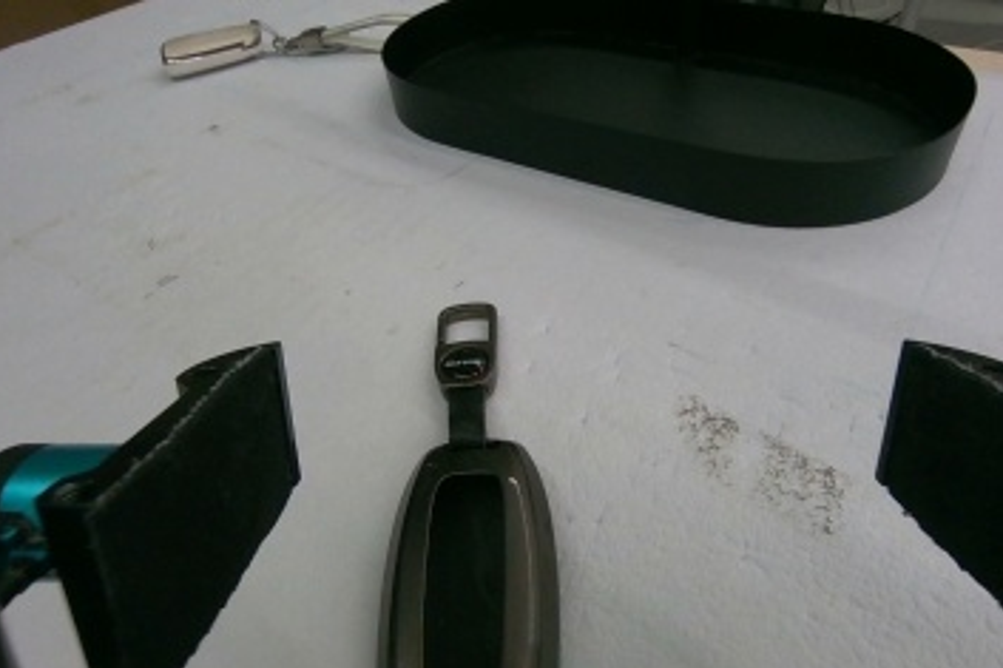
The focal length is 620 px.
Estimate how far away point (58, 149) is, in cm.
36.0
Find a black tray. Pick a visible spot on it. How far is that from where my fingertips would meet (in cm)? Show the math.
Where the fingertips would meet: at (567, 388), depth ≈ 11.2 cm
Black tray: at (760, 115), depth ≈ 30.8 cm
Ahead = object depth - fingertip depth = 30.8 - 11.2 = 19.6 cm
Right of the fingertips ≈ 11.3 cm
Down from the fingertips ≈ -12.2 cm
Straight-line distance = sqrt(ahead^2 + right^2 + down^2) = sqrt(19.6^2 + 11.3^2 + (-12.2)^2) = 25.7 cm
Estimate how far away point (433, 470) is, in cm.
16.1
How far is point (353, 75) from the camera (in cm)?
39.2
